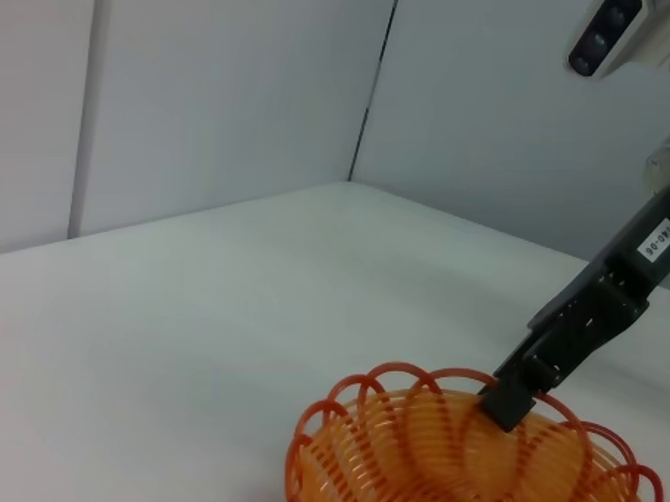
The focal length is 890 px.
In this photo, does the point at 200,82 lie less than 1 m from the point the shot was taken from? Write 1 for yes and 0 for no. 1
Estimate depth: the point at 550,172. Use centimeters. Approx. 84.5 cm
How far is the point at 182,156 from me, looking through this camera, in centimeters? Approx. 65.5 cm
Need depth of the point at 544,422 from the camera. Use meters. Approx. 0.389 m
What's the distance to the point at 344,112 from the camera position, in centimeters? Approx. 85.6 cm
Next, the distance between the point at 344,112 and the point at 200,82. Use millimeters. Approx. 238 mm
